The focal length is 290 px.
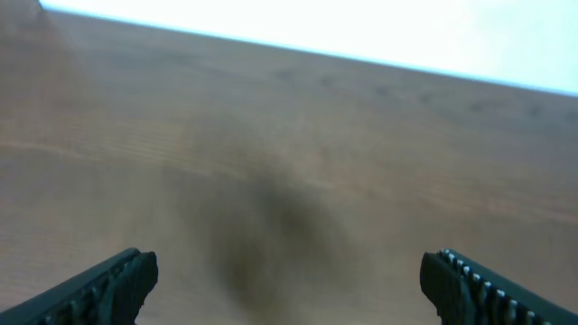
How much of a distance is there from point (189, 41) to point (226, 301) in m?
0.508

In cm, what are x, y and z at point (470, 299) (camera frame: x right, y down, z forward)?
(4.4, 3.3, 7.1)

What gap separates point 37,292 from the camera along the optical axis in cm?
30.6

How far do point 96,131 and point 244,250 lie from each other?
29.2cm

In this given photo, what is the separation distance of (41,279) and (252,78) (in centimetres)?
42.1

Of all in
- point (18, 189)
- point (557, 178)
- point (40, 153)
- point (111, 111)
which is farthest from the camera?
point (557, 178)

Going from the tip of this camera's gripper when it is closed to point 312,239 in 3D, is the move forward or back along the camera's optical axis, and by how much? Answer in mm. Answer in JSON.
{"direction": "forward", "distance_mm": 284}

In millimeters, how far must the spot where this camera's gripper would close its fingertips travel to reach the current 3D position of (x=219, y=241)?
288

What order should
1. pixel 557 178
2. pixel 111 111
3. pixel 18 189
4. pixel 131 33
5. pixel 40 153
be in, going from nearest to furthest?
pixel 18 189, pixel 40 153, pixel 111 111, pixel 557 178, pixel 131 33

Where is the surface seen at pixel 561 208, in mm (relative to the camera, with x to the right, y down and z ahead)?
(429, 73, 461)

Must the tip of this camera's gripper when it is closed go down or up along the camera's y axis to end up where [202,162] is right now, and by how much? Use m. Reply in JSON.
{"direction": "up", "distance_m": 0.033}

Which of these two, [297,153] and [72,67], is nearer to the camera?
[297,153]

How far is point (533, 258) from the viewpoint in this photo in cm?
40.2

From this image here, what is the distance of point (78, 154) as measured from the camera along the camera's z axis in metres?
0.409

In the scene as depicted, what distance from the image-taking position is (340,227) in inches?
15.49

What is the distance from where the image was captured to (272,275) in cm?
34.6

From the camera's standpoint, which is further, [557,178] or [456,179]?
[557,178]

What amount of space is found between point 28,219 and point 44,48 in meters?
0.361

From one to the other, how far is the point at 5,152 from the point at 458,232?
0.637m

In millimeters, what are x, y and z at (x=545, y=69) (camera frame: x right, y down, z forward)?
(549, -200, 625)

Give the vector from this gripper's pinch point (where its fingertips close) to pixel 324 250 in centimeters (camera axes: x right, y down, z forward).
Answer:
(4.4, 7.8, 27.8)

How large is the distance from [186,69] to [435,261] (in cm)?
55.6

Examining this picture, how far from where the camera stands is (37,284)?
0.310m

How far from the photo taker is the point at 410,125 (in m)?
0.533

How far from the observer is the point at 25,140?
412 mm

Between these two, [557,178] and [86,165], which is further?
[557,178]

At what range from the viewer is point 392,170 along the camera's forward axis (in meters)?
0.464
